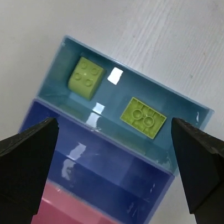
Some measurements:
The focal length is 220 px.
[INFO] left or right from the jaws to the light blue bin seen at (108,101): Left.
[INFO] forward distance from fingertips along the gripper's pointing direction to the light blue bin seen at (108,101): 4 in.
